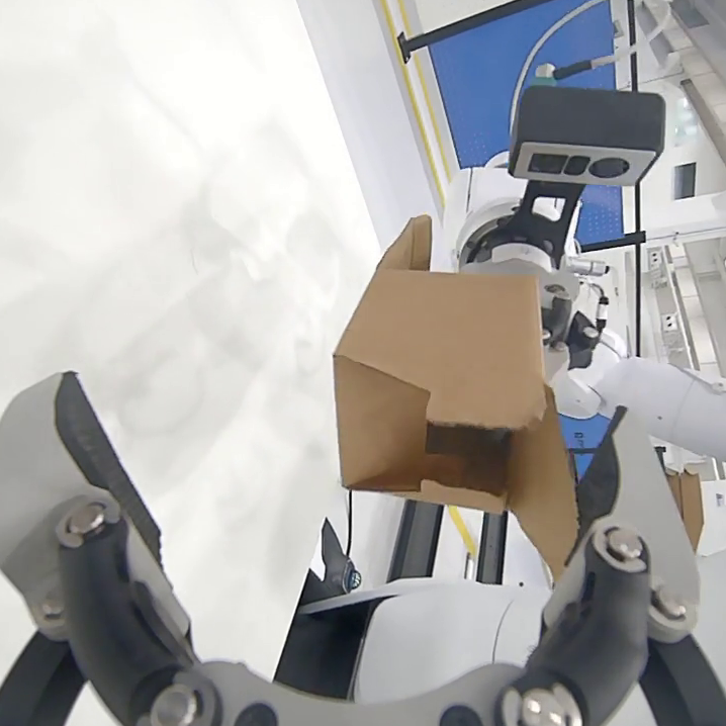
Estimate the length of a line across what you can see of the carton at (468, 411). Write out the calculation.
Real size ≈ 11.4 cm
Endpoints: (430, 502), (527, 275)
Apparent size = √((527 − 430)² + (502 − 275)²) = 247 px
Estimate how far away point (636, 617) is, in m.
0.072
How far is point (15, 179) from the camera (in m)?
0.244
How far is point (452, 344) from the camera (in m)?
0.194
